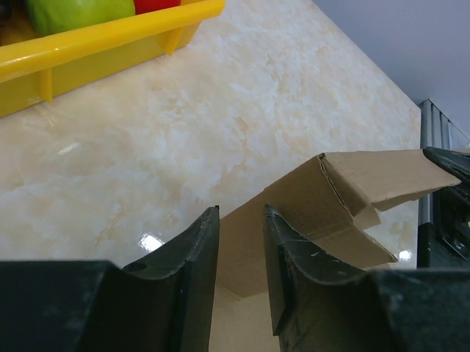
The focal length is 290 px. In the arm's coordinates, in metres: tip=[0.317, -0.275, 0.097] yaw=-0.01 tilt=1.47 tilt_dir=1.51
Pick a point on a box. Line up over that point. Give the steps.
Box: pixel (330, 198)
Spot straight below the gripper: (187, 257)
Error right in the picture: about 0.022 m
Error up in the picture: about -0.006 m (measured in the arm's xy plane; from this camera angle, the point appears above the landing spot)
Picture right, in the arm's axes = (cos(yaw), sin(yaw)) = (cos(-0.01), sin(-0.01)) = (1.000, -0.010)
Picture up, in the arm's axes = (-sin(yaw), cos(yaw)) = (0.010, 1.000)
Move = error right * picture right + error up * picture up = 0.022 * (1.000, -0.010) + (-0.006) * (0.010, 1.000) = (0.022, -0.006) m
Goal = tip + move = (0.317, -0.275) + (0.022, -0.006) = (0.339, -0.281) m
Length of the move = sqrt(0.022^2 + (-0.006)^2) = 0.023 m
Lined up to begin with (within 0.02 m)? 0.023 >= 0.02, so no
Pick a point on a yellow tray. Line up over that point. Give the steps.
Yellow tray: pixel (41, 69)
Spot straight below the gripper: (187, 257)
Error right in the picture: about -0.117 m
Error up in the picture: about 0.070 m
Picture right, in the arm's axes = (cos(yaw), sin(yaw)) = (cos(-0.01), sin(-0.01)) = (1.000, -0.010)
Picture up, in the arm's axes = (-sin(yaw), cos(yaw)) = (0.010, 1.000)
Move = error right * picture right + error up * picture up = -0.117 * (1.000, -0.010) + 0.070 * (0.010, 1.000) = (-0.116, 0.071) m
Goal = tip + move = (0.317, -0.275) + (-0.116, 0.071) = (0.201, -0.204) m
Length of the move = sqrt((-0.116)^2 + 0.071^2) = 0.136 m
Lined up to begin with (within 0.02 m)? 0.136 >= 0.02, so no
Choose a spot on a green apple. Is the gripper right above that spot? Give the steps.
Green apple: pixel (53, 16)
Spot straight below the gripper: (187, 257)
Error right in the picture: about -0.127 m
Error up in the picture: about 0.121 m
Picture right, in the arm's axes = (cos(yaw), sin(yaw)) = (cos(-0.01), sin(-0.01)) = (1.000, -0.010)
Picture up, in the arm's axes = (-sin(yaw), cos(yaw)) = (0.010, 1.000)
Move = error right * picture right + error up * picture up = -0.127 * (1.000, -0.010) + 0.121 * (0.010, 1.000) = (-0.126, 0.122) m
Goal = tip + move = (0.317, -0.275) + (-0.126, 0.122) = (0.191, -0.153) m
Length of the move = sqrt((-0.126)^2 + 0.122^2) = 0.175 m
Lined up (within 0.02 m)? 0.175 >= 0.02, so no
